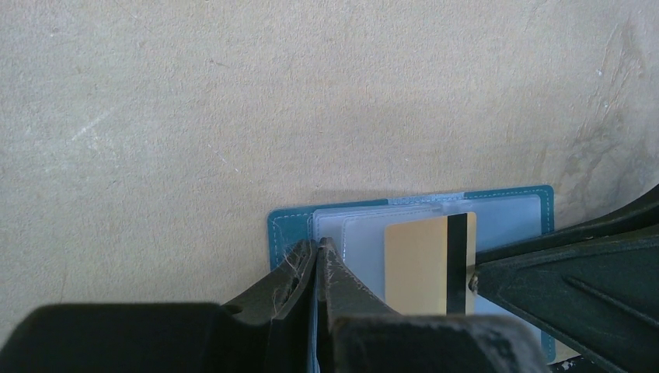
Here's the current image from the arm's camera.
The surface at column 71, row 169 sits 12.7 cm from the camera.
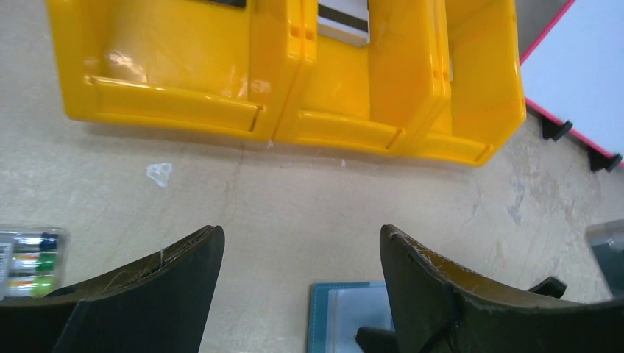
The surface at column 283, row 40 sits 18.9 cm from the camera.
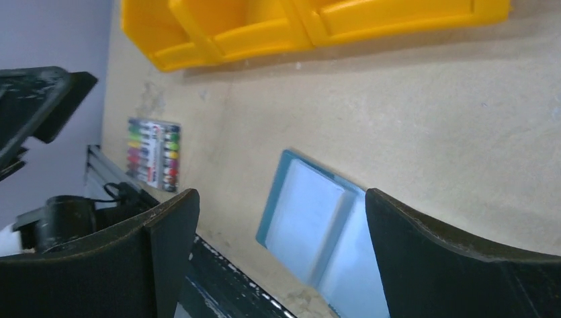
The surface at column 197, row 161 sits 38.3 cm from the camera.
